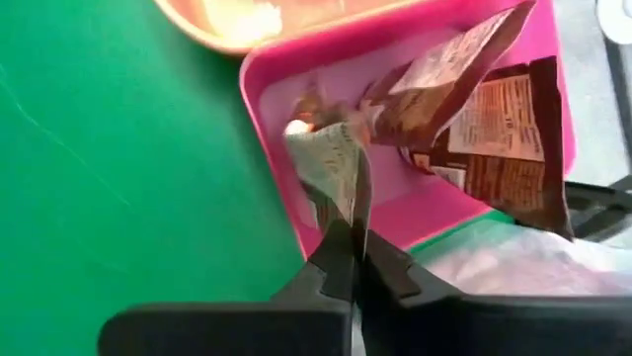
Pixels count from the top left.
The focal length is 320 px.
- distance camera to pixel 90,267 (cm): 21.7
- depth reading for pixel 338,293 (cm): 6.0
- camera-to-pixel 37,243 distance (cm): 20.7
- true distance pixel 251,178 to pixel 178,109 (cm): 6.8
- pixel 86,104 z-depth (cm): 20.1
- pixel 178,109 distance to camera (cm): 21.6
